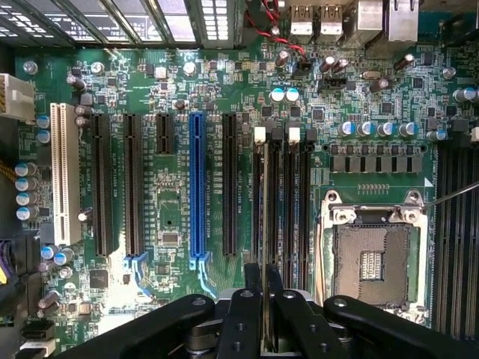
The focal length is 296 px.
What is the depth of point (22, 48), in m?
0.183
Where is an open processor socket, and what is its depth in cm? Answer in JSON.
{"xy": [372, 258], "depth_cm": 19.7}
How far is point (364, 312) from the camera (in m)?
0.095
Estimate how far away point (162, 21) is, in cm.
15.5
